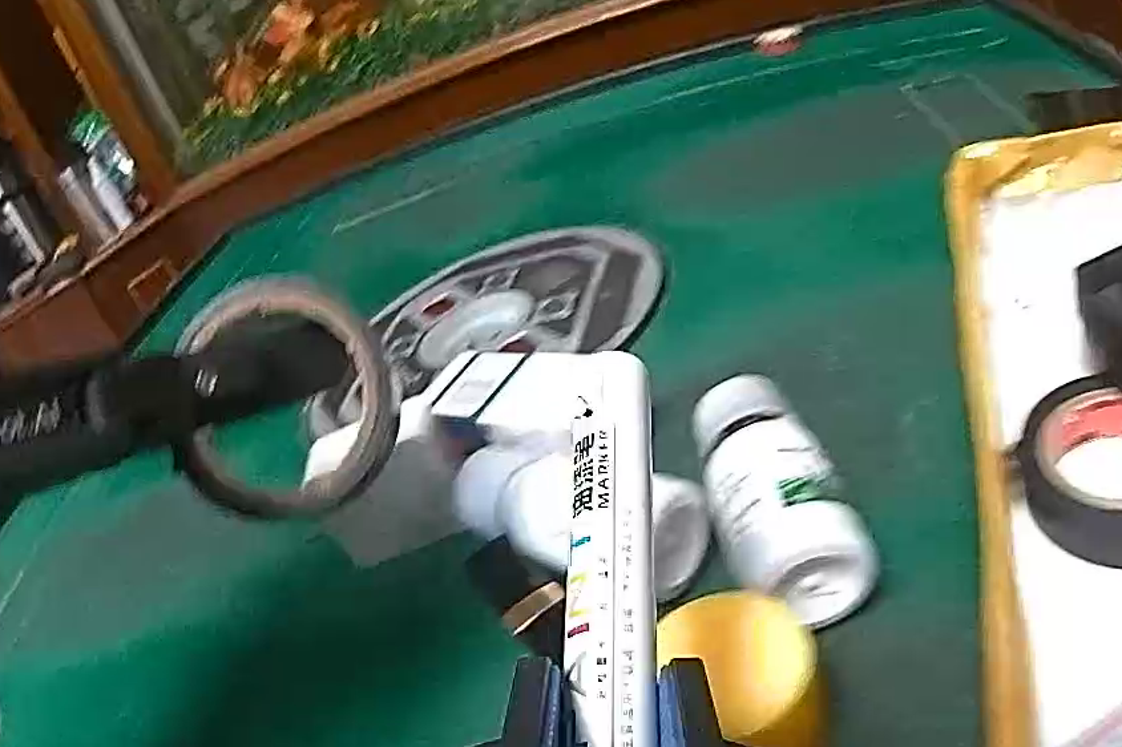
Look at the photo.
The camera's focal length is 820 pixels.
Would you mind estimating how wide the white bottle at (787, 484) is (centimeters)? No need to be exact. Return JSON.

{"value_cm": 4}

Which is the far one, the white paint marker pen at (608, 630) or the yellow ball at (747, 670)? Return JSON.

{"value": "yellow ball"}

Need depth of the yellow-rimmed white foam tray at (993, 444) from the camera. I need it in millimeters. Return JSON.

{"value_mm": 169}

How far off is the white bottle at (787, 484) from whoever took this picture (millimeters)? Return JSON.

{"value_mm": 202}

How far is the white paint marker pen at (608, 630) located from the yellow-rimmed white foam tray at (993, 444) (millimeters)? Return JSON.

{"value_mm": 103}

